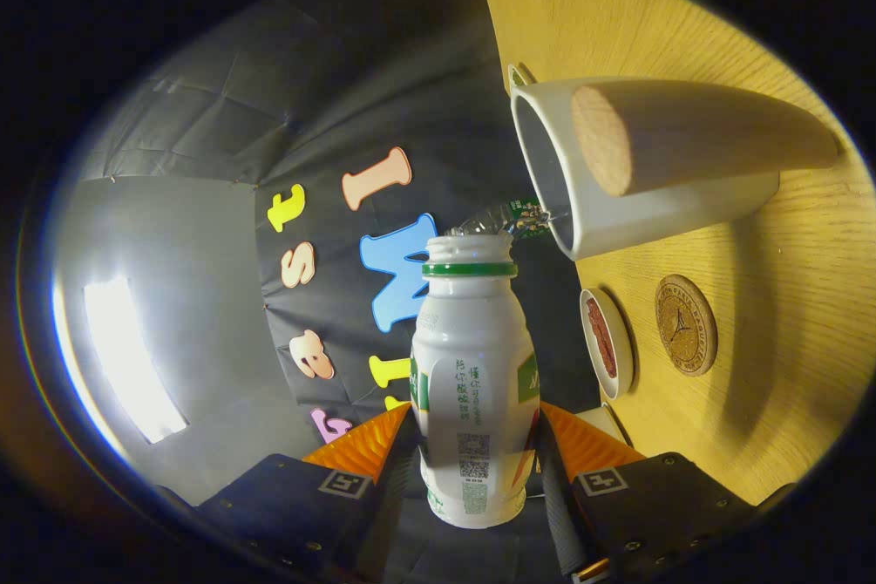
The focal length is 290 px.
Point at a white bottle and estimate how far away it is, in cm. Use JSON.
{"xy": [473, 377], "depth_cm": 9.5}
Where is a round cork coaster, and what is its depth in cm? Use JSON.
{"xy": [685, 324], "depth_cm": 18.3}
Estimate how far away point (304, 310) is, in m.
0.925
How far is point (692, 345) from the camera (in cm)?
17.4
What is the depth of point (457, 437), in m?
0.099
